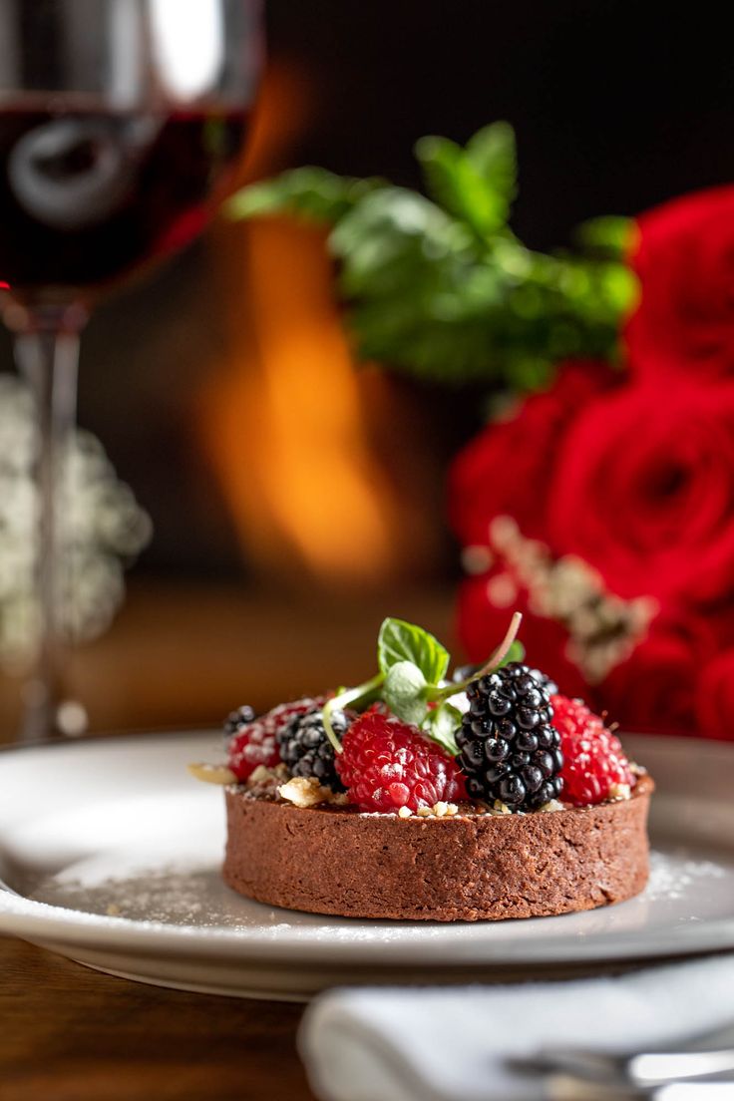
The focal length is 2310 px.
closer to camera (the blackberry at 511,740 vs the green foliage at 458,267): The blackberry.
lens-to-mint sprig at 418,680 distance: 42.7 cm.
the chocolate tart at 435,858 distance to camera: 42.5 cm.
